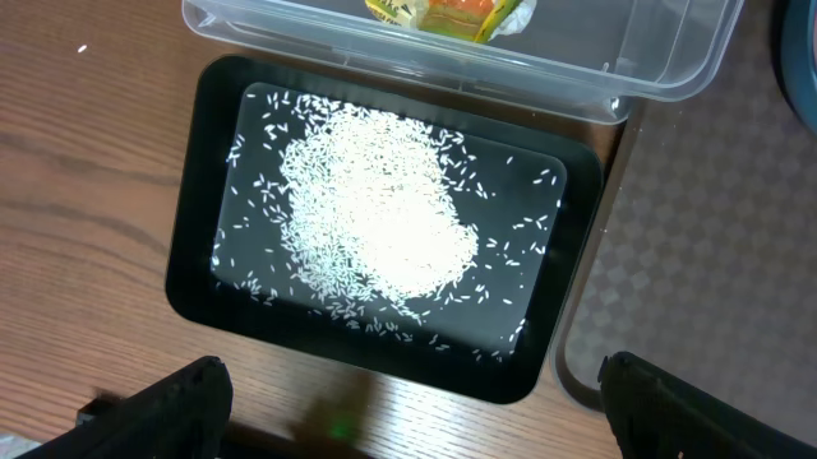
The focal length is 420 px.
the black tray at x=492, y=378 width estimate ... 20 centimeters
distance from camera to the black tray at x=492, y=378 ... 32 centimeters
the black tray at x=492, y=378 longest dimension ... 28 centimeters
